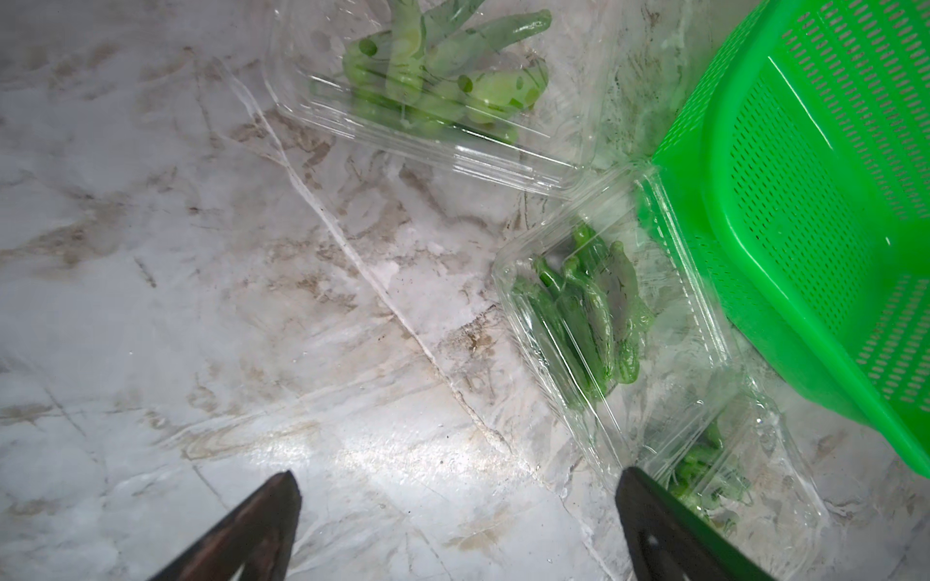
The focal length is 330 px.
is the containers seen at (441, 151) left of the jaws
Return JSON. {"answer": true}
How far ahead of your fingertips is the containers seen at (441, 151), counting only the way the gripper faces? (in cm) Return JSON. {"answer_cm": 18.2}
